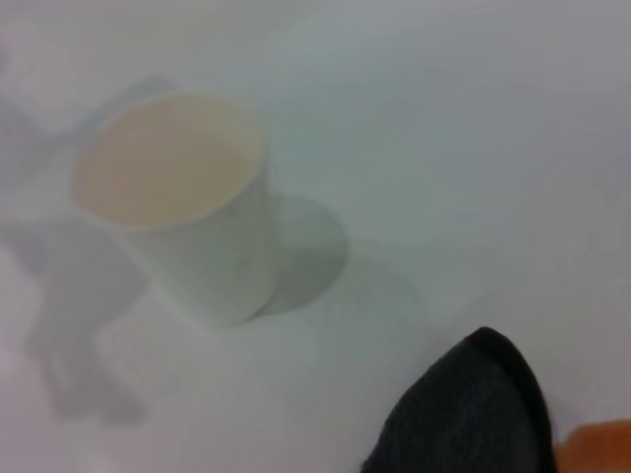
(1) am i right that pixel (519, 33) is further from camera than pixel (356, 186)
True or false?
Solution: true
(2) Tell me the distance from the camera to pixel (348, 42). Use centimetres. Answer in a sentence.
Solution: I'd estimate 39.9 cm.
(3) Are the camera and pixel (514, 149) less than 17 cm apart? True or false?
Solution: false
(4) What's the straight distance from pixel (396, 210) over to pixel (356, 186)? Use centimetres. Answer in a sentence.
Solution: The distance is about 2.8 cm.
(5) So how far away from us is pixel (14, 400) in this picture? Use centimetres. Answer in a sentence.
Solution: Pixel (14, 400) sits about 27.2 cm away.
(6) Along the viewing direction, how far away is pixel (292, 242)? Use centimetres. Tell me briefly.
Solution: About 30.3 cm.
